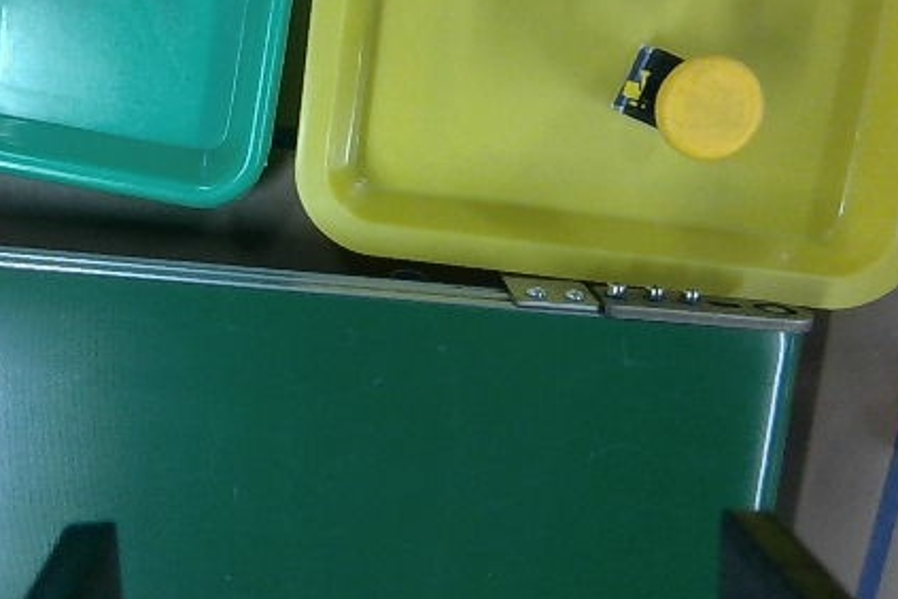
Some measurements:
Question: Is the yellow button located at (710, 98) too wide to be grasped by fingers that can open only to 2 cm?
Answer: yes

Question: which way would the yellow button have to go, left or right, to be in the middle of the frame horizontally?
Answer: left

